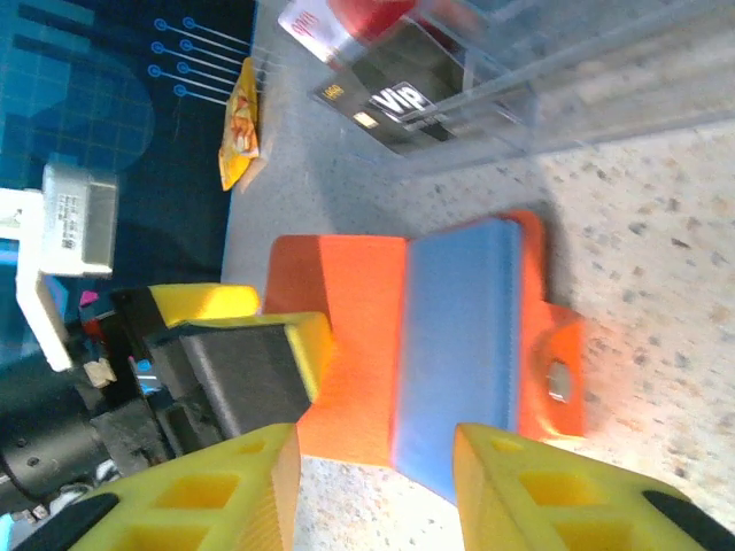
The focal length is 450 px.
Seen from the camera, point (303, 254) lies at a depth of 0.216m.
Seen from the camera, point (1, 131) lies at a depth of 0.598m.
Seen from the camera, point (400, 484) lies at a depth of 0.202m.
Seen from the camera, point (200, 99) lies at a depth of 0.715m.
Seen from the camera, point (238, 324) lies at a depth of 0.167m.
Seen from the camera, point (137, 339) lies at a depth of 0.232m.
